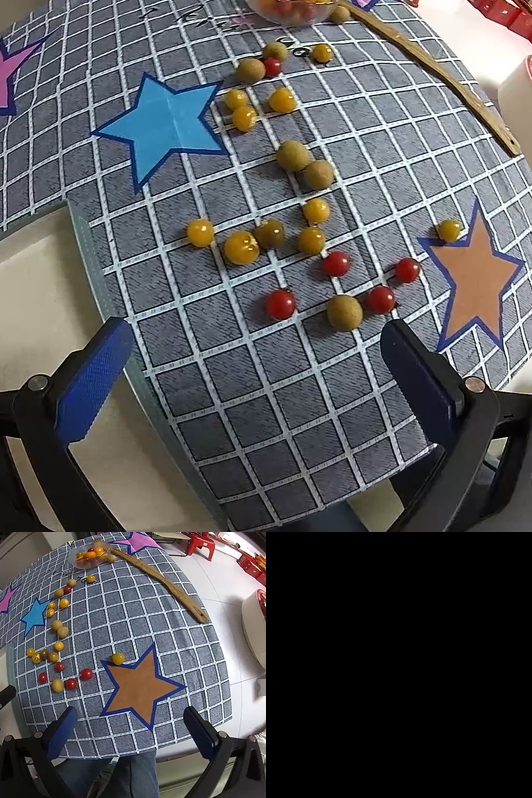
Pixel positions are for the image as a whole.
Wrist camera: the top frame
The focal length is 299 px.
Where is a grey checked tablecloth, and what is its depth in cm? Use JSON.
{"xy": [203, 362], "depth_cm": 20.3}
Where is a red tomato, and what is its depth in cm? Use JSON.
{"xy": [280, 304], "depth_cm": 20.2}
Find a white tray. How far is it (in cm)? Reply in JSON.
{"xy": [9, 304], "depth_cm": 19.7}
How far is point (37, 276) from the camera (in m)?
0.207
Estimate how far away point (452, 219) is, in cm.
23.1
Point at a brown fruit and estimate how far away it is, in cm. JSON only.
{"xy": [343, 312], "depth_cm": 19.7}
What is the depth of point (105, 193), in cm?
23.2
